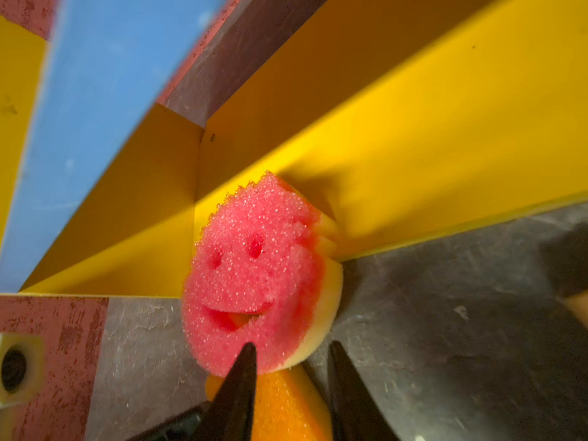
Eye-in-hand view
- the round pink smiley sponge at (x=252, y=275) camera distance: 13 cm
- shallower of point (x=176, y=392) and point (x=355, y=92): point (x=355, y=92)
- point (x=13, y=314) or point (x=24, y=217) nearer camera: point (x=24, y=217)
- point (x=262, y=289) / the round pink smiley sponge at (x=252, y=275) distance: 1 cm
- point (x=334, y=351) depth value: 9 cm
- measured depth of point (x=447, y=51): 13 cm
